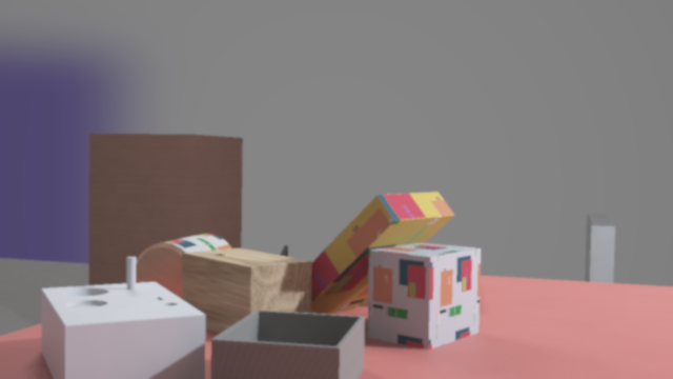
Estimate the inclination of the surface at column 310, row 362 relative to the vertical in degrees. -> 0
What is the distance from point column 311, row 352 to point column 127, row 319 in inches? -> 5.1
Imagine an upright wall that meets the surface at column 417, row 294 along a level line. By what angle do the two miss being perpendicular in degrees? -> 90
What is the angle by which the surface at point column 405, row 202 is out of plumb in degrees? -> 42
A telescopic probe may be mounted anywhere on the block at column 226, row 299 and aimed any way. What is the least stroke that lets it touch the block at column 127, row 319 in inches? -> 2.4
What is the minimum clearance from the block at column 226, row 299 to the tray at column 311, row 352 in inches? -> 2.3
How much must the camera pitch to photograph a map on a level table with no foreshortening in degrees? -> 88
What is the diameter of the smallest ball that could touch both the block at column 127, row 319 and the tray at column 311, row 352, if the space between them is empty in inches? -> 0.6
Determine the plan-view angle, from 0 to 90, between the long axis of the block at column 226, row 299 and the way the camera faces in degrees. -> 41
